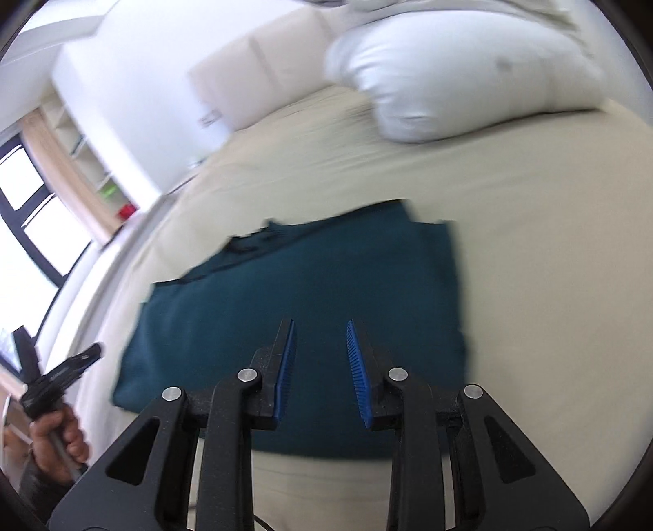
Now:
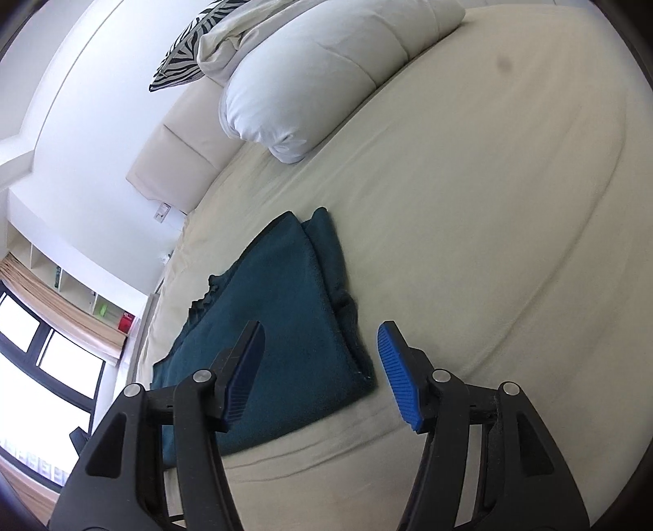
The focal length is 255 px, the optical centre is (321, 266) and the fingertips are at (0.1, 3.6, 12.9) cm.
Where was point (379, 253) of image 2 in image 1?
[512, 308]
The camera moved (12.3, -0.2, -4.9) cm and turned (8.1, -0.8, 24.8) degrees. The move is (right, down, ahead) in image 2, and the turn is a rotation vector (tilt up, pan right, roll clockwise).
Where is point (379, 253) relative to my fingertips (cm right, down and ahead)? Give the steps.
Same point in image 1: (512, 308)
Lens distortion: too large to triangulate
Depth ≈ 22.9 cm
Right of the camera = (x - centre x) × depth / focal length = (379 - 321) × 22.9 / 255 = 5.2 cm
Down from the camera = (y - centre y) × depth / focal length = (253 - 266) × 22.9 / 255 = -1.2 cm
Offset = (right, down, depth) - fingertips = (5.2, -1.2, 22.9) - (0.1, 3.6, 12.9) = (5.1, -4.8, 10.0) cm
Would closing now pinch that exact spot? no
